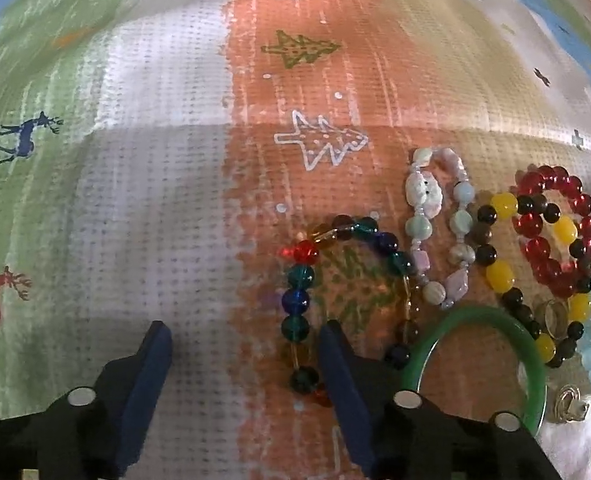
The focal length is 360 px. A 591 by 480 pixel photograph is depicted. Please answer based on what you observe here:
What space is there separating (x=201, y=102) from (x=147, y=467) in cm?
15.3

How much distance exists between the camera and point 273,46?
17.7cm

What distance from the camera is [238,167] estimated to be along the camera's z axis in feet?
0.470

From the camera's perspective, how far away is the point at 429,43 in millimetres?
198

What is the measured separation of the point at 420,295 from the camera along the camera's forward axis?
0.134 m

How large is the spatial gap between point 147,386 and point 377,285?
8.9 centimetres

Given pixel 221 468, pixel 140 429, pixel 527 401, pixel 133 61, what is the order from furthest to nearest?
pixel 133 61 → pixel 527 401 → pixel 221 468 → pixel 140 429

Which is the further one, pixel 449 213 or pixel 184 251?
pixel 449 213

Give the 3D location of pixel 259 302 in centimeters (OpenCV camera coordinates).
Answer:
(-1.2, 2.2, 12.3)

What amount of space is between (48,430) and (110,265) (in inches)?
2.87

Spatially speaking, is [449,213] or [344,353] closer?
[344,353]

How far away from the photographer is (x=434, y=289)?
133 millimetres

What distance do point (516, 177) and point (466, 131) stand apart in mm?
37

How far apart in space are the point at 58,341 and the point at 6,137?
0.111m

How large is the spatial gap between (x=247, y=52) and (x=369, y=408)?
174 millimetres

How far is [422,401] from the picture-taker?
7.8cm

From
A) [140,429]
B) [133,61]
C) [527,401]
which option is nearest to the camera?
[140,429]

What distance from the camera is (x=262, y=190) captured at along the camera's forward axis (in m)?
0.140

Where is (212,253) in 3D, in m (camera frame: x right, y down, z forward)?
(-0.030, 0.005, 0.127)

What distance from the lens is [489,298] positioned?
0.138 meters

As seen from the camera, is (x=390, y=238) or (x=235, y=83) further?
(x=235, y=83)

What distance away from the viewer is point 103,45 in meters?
0.158

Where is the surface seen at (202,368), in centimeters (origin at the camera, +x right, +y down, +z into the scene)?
(-3.0, 4.3, 11.1)
